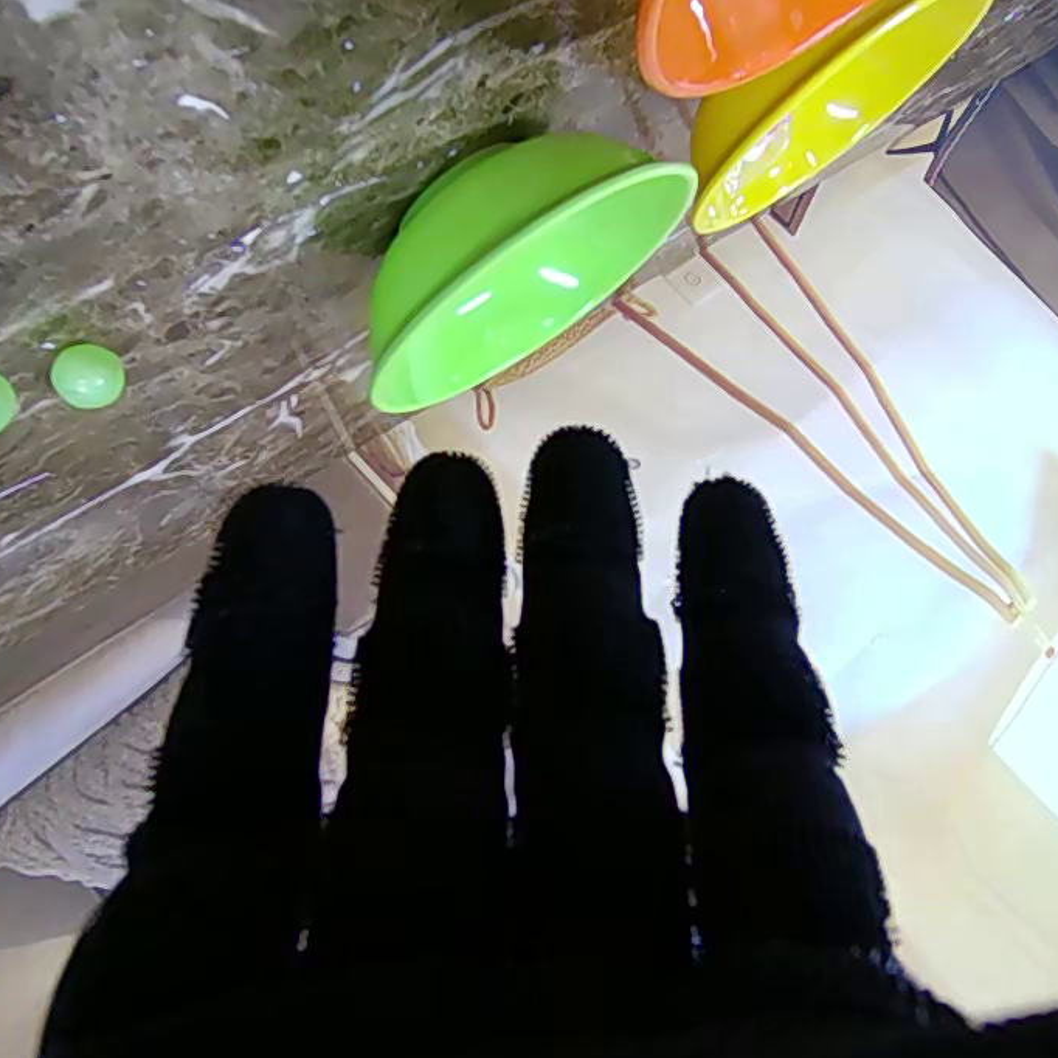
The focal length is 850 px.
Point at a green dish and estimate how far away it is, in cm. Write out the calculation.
Location: (535, 225)
Opposite edges: (371, 351), (638, 151)
Apparent span = √((638 - 371)² + (351 - 151)²) = 334 px
True span ≈ 11.3 cm
Distance = focal length × true span / apparent span = 850 × 11.3 / 334 = 28.8 cm
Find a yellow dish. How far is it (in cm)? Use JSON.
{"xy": [757, 135], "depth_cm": 31.8}
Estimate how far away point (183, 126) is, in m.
0.198
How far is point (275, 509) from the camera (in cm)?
10.6
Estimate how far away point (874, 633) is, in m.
0.750
